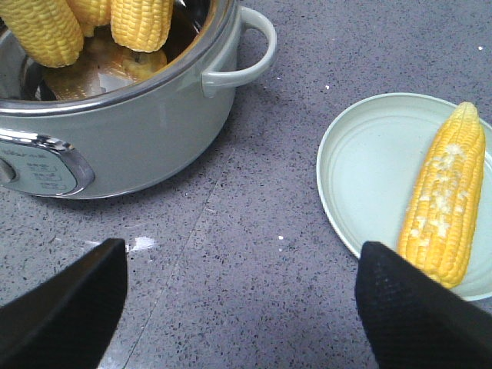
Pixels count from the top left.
Pushed sideways the long way to the frame's border, which border does the pot at (115, 142) hit, right or left?
A: right
B: left
A
If you kept only the pixel columns with index below width / 2, would the pot at (115, 142) still be visible?
A: no
B: yes
B
